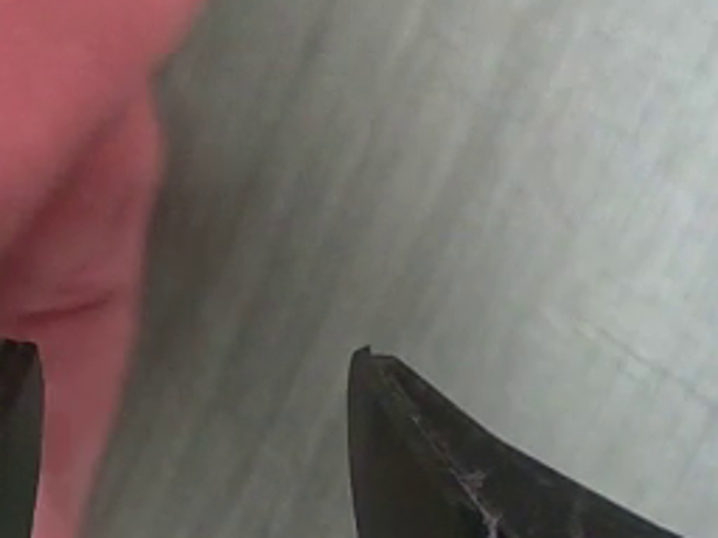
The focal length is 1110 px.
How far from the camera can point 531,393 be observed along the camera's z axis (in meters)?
0.18

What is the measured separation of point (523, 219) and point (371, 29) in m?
0.04

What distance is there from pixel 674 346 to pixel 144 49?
0.316ft

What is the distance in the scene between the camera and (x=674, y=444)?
0.19 metres

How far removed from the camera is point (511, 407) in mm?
186

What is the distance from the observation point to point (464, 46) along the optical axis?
179 mm

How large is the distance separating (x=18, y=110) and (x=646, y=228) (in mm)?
99

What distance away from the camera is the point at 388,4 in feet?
0.59

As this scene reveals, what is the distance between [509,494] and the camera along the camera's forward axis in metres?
0.10

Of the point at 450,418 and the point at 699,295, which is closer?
the point at 450,418

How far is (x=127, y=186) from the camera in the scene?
167 millimetres

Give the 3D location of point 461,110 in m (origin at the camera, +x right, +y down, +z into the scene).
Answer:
(0.016, -0.026, 0.180)

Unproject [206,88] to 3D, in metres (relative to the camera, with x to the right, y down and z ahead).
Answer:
(-0.026, -0.030, 0.181)

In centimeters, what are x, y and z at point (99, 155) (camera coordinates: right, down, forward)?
(-3.9, -1.7, 16.2)

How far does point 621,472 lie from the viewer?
18.7cm

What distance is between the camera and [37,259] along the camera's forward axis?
0.16 metres

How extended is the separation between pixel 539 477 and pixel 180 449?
10.0 centimetres

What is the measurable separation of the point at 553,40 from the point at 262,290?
0.06 meters

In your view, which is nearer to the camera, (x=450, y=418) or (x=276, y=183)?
(x=450, y=418)

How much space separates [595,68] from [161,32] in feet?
0.23
